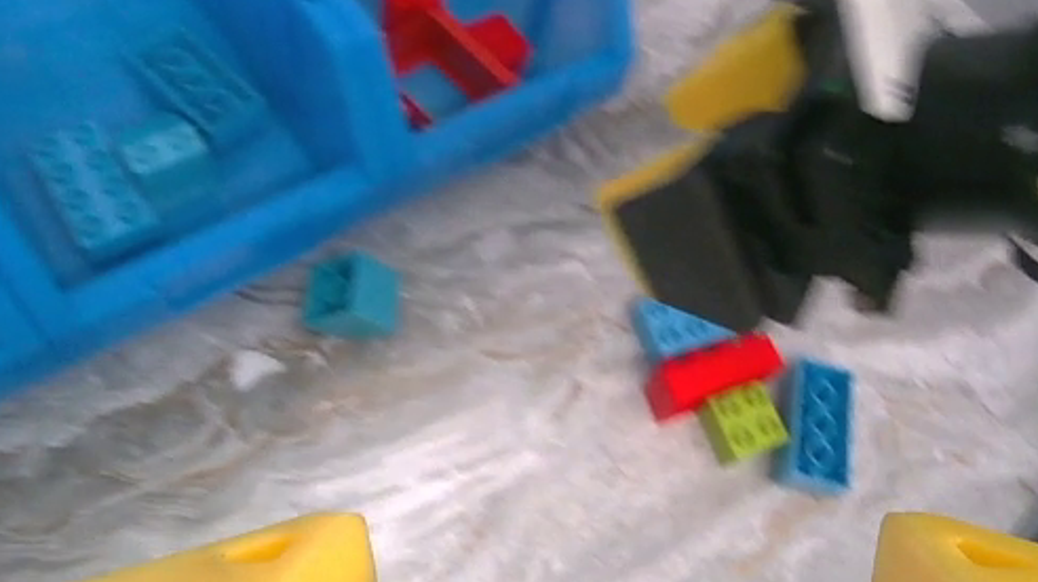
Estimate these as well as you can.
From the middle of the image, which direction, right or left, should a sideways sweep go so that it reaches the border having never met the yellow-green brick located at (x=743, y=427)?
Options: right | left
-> left
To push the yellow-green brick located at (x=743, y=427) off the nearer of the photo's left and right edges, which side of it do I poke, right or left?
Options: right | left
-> left
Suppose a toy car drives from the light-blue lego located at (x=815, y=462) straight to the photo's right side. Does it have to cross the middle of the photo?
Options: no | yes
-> no
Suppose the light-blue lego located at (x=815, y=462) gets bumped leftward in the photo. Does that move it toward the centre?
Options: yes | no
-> yes
